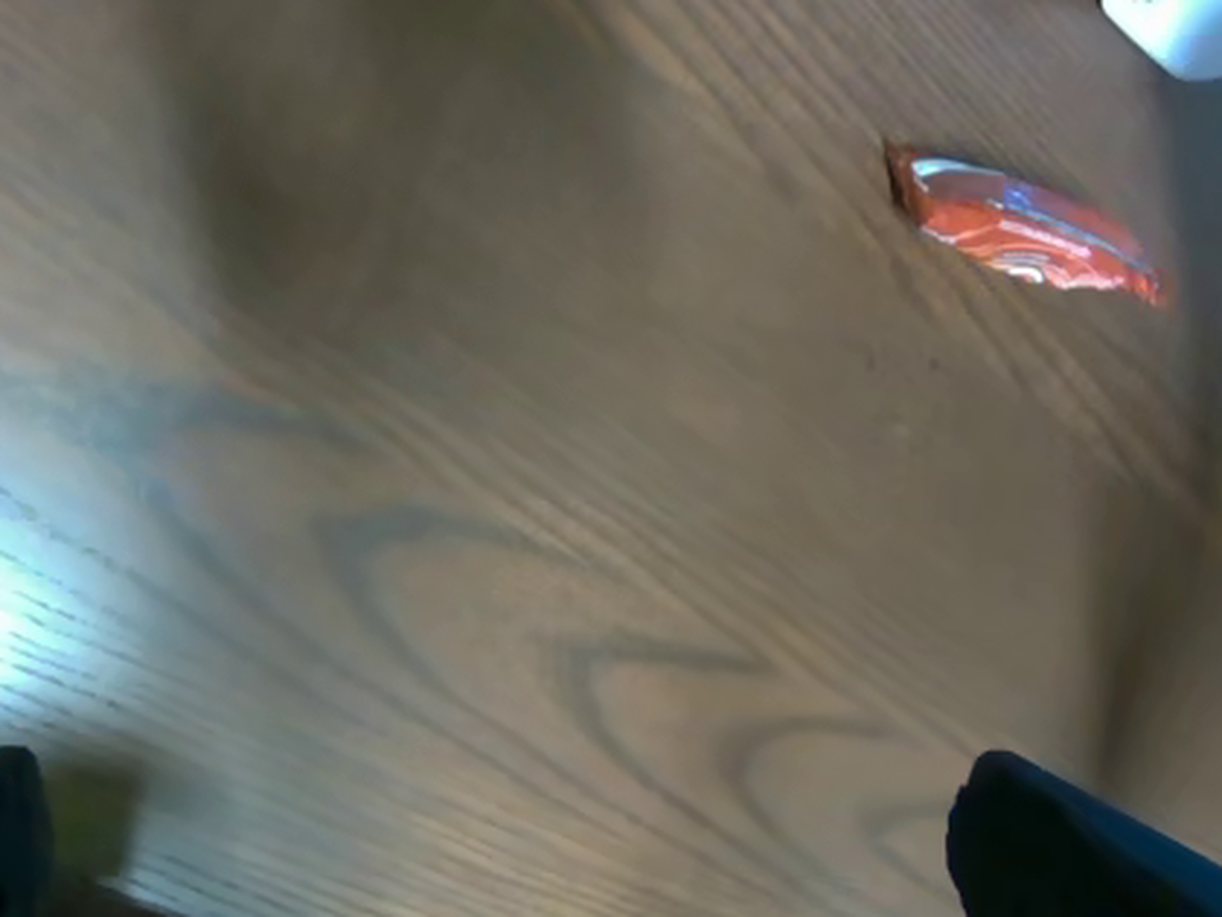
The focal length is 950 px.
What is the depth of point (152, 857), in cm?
34.1
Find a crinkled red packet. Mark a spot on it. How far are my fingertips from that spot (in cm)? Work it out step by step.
Where the fingertips would meet: at (487, 802), depth ≈ 9.5 cm
Crinkled red packet: at (1005, 219), depth ≈ 42.6 cm
Forward = object depth - fingertip depth = 42.6 - 9.5 = 33.1 cm
Right of the fingertips ≈ 23.1 cm
Down from the fingertips ≈ -14.6 cm
Total distance = √(forward² + right² + down²) = √(33.1² + 23.1² + (-14.6)²) = 42.9 cm
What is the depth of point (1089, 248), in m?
0.450
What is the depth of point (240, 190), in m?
0.325
